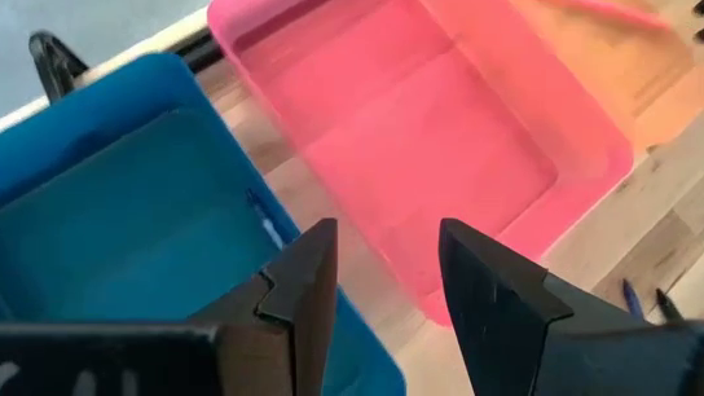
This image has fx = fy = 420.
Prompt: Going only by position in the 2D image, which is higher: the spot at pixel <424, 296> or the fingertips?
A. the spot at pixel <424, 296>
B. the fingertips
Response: B

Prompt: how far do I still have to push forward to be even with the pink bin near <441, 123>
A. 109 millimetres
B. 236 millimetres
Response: B

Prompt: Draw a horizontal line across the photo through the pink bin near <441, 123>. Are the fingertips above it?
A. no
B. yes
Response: A

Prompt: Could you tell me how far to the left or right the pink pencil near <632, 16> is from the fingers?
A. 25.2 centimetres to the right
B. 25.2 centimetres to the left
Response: A

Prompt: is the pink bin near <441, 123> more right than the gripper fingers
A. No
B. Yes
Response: B

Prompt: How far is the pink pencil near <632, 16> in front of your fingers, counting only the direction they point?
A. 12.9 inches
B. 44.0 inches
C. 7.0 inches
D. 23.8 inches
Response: A

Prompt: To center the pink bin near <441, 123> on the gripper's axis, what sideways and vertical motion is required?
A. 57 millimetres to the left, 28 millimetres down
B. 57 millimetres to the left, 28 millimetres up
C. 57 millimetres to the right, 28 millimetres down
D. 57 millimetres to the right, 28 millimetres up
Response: C

